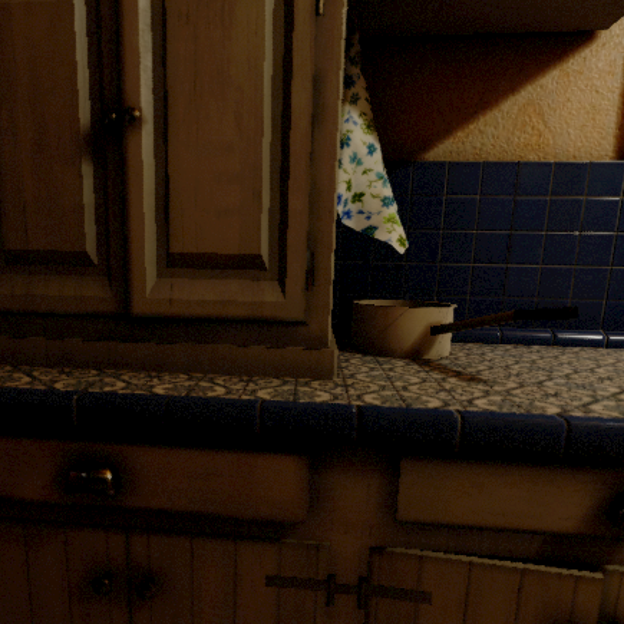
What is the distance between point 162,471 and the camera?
608 millimetres

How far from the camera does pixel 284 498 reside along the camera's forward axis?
61 cm

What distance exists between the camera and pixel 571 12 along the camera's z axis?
3.63ft

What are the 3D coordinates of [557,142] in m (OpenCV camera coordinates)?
(0.59, -0.40, 1.24)

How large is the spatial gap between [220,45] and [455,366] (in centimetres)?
68

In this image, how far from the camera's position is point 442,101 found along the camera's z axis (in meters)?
1.23

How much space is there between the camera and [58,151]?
0.73m

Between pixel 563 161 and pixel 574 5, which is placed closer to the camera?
pixel 574 5

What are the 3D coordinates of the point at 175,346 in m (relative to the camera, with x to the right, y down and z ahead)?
(-0.23, 0.06, 0.76)

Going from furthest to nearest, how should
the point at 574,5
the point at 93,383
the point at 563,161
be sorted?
the point at 563,161 > the point at 574,5 > the point at 93,383

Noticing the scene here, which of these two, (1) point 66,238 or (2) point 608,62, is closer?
(1) point 66,238

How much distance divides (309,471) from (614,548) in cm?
43

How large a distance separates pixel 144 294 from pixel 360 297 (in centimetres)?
64

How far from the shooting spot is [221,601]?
65 centimetres

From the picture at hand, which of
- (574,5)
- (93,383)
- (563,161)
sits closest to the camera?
(93,383)

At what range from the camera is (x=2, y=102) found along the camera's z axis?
0.73 m

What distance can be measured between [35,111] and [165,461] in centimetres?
60

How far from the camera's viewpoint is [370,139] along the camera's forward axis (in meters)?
0.97

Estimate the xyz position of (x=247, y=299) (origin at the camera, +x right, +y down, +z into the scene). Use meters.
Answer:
(-0.11, -0.02, 0.75)

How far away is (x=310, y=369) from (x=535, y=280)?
754 millimetres

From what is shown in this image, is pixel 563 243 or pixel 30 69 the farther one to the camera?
pixel 563 243

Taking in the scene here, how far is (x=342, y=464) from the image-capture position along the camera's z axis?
64cm

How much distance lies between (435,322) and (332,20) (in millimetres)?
565
